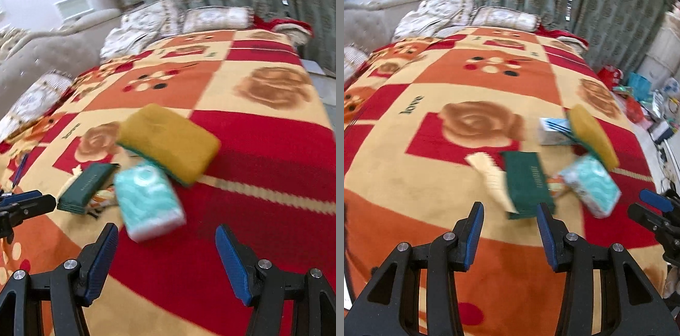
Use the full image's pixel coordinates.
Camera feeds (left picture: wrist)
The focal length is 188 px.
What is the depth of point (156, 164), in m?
0.19
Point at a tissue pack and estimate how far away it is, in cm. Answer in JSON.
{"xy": [149, 204], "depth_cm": 16.7}
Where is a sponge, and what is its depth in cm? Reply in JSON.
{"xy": [171, 140], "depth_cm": 18.6}
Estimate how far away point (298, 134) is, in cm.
19.6
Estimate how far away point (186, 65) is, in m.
0.45
